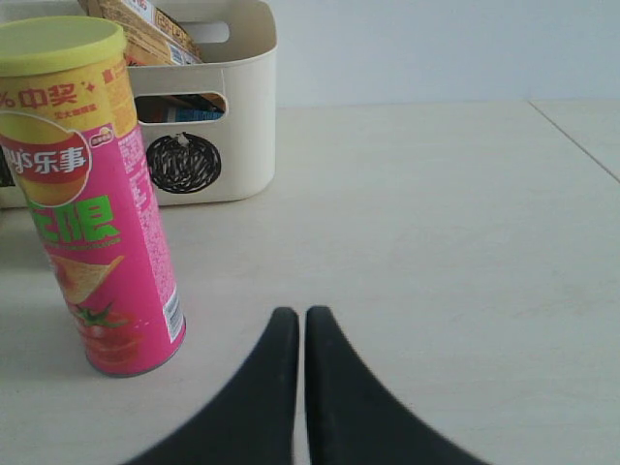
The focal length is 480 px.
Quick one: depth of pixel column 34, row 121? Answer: approximately 19.8 centimeters
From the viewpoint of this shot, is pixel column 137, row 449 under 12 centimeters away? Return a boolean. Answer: false
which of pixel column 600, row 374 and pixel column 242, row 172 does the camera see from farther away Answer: pixel column 242, row 172
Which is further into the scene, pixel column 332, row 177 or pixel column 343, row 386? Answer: pixel column 332, row 177
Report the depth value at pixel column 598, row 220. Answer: approximately 42.6 centimeters
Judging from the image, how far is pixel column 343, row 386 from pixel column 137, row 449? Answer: approximately 22.3 centimeters
